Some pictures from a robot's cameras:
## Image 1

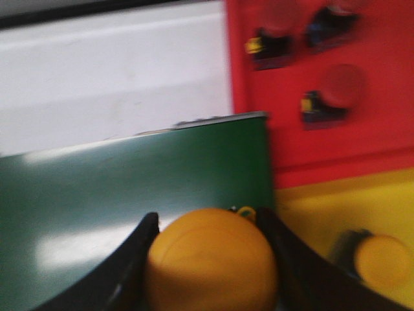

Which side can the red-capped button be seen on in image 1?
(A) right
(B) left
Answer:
(A) right
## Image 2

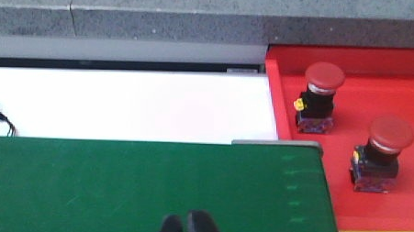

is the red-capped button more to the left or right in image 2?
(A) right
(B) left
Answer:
(A) right
